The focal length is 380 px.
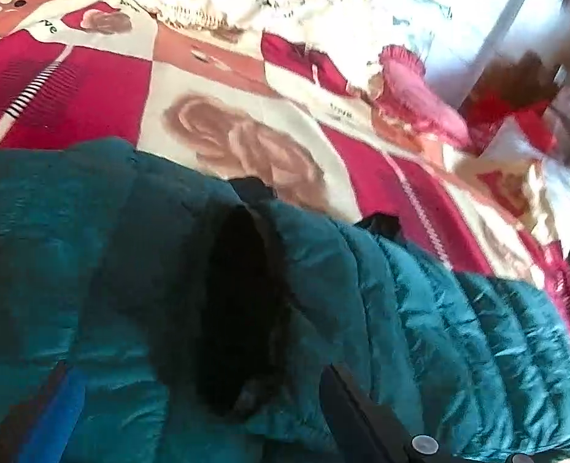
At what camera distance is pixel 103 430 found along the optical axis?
0.400 ft

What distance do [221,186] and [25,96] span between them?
0.24 metres

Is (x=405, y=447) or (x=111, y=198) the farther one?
(x=111, y=198)

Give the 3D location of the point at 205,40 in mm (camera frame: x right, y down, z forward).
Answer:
(-160, -449, 787)

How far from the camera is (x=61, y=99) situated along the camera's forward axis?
335mm

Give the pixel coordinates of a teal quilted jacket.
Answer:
(421,317)

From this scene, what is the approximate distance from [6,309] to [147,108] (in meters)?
0.32

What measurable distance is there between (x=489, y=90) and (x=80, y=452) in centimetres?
148.2

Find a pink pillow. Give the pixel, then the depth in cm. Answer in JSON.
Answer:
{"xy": [413, 89], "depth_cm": 97.9}

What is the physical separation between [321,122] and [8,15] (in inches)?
22.37

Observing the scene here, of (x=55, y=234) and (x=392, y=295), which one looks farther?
(x=392, y=295)

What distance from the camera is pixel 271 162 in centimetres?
41.8

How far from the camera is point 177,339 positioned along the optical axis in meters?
0.16

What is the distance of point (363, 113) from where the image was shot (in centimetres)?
87.2

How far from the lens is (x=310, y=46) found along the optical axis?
90.9cm

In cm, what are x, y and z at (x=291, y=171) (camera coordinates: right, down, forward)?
(0.9, -6.7, 42.2)

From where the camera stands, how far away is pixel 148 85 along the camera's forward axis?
430 mm

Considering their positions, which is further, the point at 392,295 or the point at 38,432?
the point at 392,295

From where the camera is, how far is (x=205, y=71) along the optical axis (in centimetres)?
55.2
